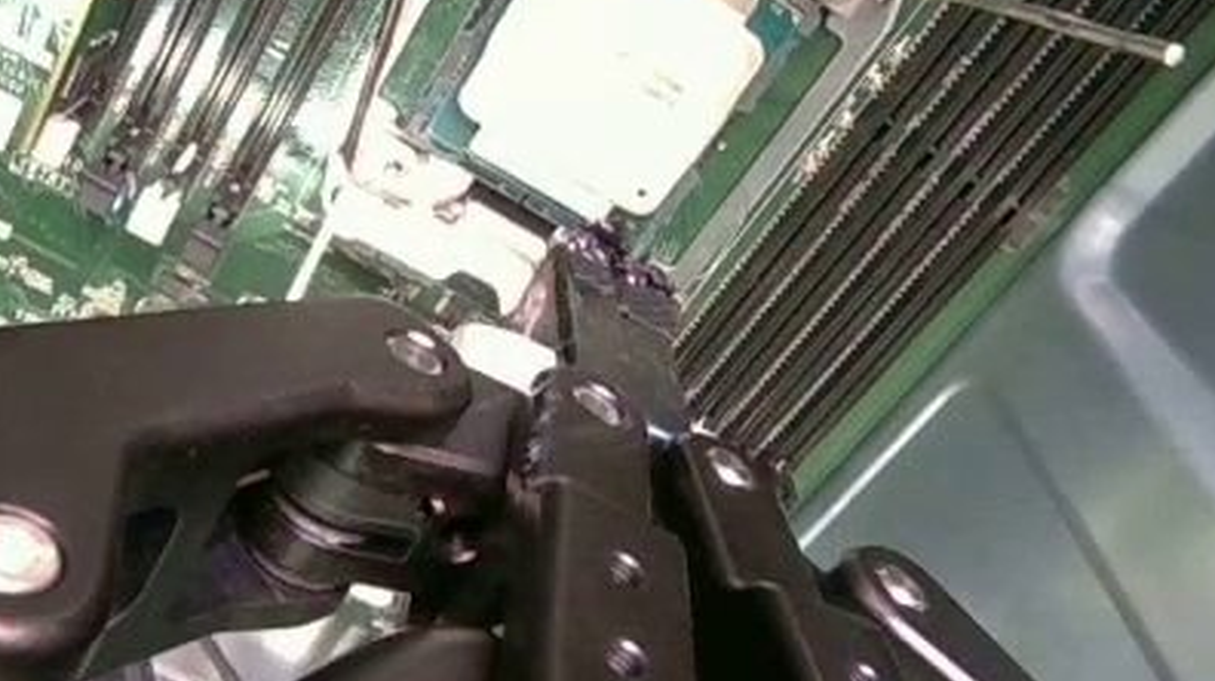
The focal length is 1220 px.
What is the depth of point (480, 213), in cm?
22.7
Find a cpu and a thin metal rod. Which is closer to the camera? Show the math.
Cpu: at (615, 41), depth ≈ 20.8 cm
Thin metal rod: at (1032, 13), depth ≈ 16.3 cm
Compare the depths: 16.3 < 20.8
Answer: thin metal rod
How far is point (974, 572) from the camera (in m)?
0.211
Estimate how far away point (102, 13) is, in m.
0.193
